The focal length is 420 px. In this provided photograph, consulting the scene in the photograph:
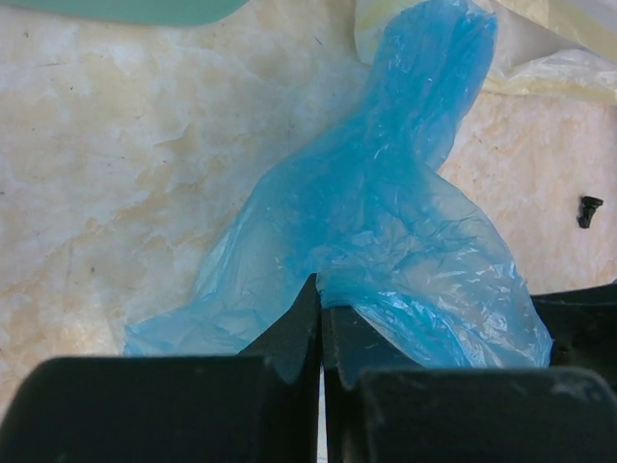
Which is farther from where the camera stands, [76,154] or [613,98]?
[613,98]

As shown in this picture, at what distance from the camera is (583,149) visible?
0.54 metres

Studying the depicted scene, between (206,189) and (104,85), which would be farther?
(206,189)

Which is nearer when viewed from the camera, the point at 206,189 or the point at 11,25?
the point at 11,25

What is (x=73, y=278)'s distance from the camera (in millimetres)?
230

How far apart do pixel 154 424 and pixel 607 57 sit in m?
0.49

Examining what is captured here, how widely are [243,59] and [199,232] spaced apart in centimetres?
11.8

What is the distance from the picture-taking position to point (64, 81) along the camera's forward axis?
222 mm

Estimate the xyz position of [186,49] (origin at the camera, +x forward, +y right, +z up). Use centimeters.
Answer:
(25.6, -7.4, 11.1)

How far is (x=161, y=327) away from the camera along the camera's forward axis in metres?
0.25

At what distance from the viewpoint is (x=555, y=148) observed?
50.2 cm

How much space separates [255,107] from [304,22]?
7.6cm

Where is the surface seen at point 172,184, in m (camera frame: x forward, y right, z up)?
(0.256, -0.083, 0.028)

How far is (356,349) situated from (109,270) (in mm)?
199

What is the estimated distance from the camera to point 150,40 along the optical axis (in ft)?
0.80

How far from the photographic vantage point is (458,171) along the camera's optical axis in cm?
40.3

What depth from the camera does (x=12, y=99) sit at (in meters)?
0.21
